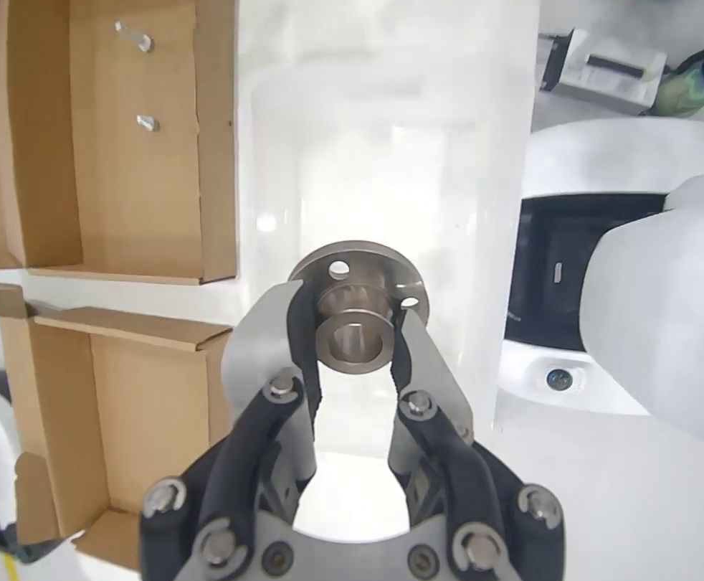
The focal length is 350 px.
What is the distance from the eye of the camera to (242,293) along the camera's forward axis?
0.378 metres

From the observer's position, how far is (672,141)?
1.940 ft

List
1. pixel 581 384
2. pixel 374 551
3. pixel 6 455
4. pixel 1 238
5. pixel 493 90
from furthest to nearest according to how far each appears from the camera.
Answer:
1. pixel 6 455
2. pixel 581 384
3. pixel 1 238
4. pixel 493 90
5. pixel 374 551

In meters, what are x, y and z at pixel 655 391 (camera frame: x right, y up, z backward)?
(0.240, -0.078, -0.254)

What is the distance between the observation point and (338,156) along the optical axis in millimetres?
341

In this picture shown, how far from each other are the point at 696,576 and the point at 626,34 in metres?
1.666

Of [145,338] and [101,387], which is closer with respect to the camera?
[145,338]

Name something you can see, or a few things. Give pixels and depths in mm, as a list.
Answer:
- flanged hub (370, 260): 117 mm

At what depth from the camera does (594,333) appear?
0.344m

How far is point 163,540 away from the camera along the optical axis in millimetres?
60

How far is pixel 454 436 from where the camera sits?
0.079 meters

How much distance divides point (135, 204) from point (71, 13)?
22.0 cm

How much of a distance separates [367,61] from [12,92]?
351 millimetres

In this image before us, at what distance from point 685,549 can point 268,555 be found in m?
1.598

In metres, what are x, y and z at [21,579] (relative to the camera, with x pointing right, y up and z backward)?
(-1.885, -1.619, -1.596)

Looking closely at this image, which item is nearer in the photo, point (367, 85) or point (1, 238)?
point (367, 85)

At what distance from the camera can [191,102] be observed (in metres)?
0.356

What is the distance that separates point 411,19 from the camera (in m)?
0.315
